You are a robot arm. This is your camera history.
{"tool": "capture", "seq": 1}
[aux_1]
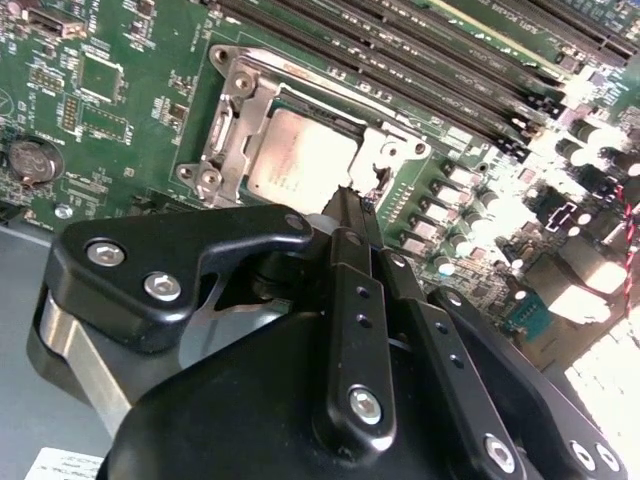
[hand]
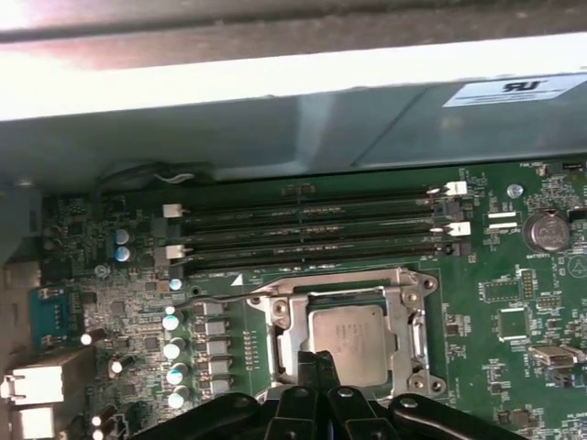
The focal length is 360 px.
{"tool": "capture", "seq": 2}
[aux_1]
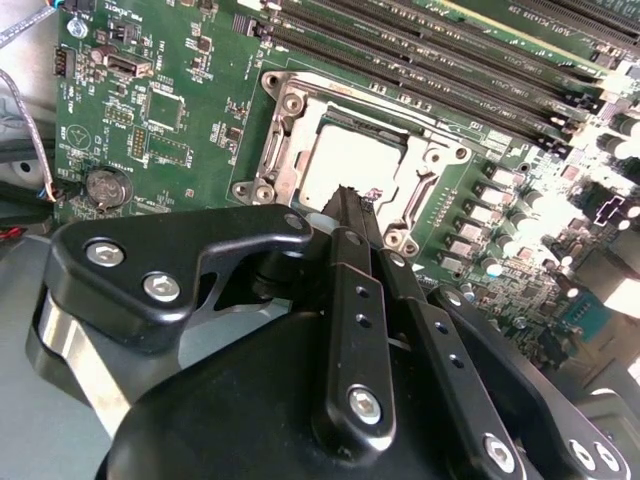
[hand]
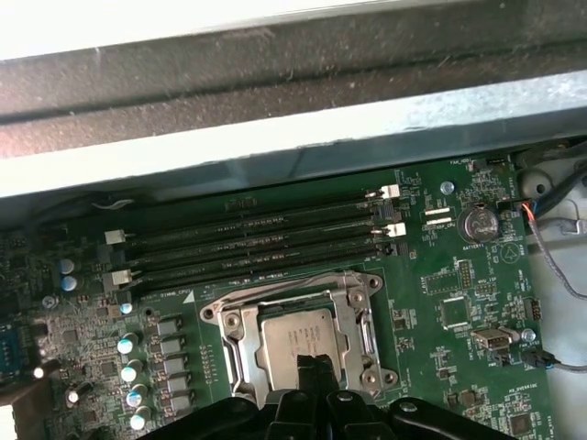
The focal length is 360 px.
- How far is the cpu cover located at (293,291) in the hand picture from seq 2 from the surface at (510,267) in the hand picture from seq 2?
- I'd say 13.0 centimetres.
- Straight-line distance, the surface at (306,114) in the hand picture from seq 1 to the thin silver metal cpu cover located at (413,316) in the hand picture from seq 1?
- About 13.0 centimetres.
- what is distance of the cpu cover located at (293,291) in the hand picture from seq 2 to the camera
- It's roughly 20.1 centimetres from the lens.
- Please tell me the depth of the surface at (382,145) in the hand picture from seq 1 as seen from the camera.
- I'd say 14.1 centimetres.
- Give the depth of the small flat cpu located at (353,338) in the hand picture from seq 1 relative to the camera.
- Estimated at 18.7 centimetres.
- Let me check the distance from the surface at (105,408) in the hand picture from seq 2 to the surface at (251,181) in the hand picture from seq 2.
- Best guess: 14.7 centimetres.
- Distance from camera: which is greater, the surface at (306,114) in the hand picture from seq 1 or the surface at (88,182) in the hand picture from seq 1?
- Probably the surface at (88,182) in the hand picture from seq 1.
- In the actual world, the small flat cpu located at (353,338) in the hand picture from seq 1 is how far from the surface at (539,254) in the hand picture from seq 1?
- ~11.3 centimetres
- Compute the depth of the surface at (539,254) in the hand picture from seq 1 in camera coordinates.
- Maybe 19.8 centimetres.
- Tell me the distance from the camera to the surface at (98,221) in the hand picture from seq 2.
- Looks like 19.5 centimetres.
